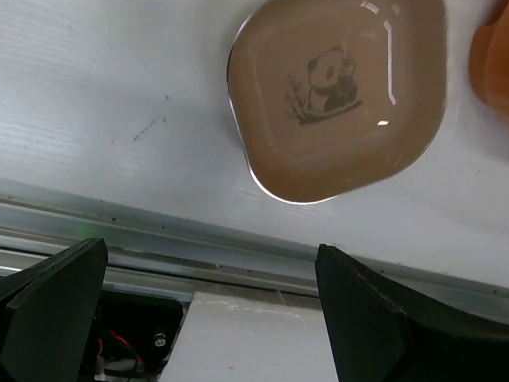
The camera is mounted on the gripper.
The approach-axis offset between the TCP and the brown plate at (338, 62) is 17.0 centimeters.
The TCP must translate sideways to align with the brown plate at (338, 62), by 8.5 centimeters to the right.
